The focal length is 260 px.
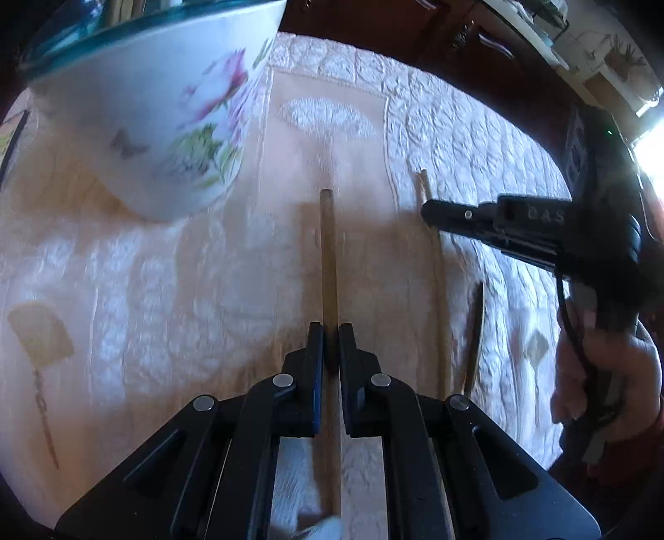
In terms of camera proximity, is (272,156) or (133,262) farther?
(272,156)

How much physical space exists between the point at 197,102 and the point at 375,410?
0.115 m

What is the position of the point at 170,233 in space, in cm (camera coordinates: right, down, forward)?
(-8.9, -2.2, 12.3)

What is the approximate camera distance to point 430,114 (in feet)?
0.648

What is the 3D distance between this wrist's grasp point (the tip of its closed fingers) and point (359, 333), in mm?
18

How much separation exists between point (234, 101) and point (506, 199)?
129 mm

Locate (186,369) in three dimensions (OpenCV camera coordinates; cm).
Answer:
(-6.8, 4.7, 10.4)

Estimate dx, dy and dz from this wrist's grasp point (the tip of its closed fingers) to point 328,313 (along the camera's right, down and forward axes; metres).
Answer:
(0.000, -0.013, 0.004)

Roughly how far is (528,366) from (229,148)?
280mm

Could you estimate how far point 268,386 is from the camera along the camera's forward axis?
0.248 feet

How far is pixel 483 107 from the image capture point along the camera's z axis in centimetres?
21.8

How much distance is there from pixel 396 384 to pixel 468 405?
0.025m

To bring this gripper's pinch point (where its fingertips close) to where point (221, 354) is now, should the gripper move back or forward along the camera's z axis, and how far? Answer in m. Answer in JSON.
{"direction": "back", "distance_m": 0.019}

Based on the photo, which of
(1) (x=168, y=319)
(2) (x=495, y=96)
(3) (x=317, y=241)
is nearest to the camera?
(1) (x=168, y=319)

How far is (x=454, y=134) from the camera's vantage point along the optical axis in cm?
20.8

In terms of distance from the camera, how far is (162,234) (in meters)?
0.121

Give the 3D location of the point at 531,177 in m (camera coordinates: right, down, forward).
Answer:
(0.279, -0.129, 0.250)

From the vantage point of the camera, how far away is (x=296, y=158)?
0.525 feet

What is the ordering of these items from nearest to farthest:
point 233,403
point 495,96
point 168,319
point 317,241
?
point 233,403
point 168,319
point 317,241
point 495,96

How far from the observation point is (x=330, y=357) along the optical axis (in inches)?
4.85

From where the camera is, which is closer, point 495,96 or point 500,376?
point 500,376

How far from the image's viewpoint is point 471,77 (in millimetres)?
509

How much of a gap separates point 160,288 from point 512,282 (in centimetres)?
27.2

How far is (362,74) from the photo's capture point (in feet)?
0.560

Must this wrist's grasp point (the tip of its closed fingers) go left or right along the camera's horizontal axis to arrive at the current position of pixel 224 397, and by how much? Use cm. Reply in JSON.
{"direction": "left", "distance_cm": 4.9}

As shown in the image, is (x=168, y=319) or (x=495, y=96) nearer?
(x=168, y=319)
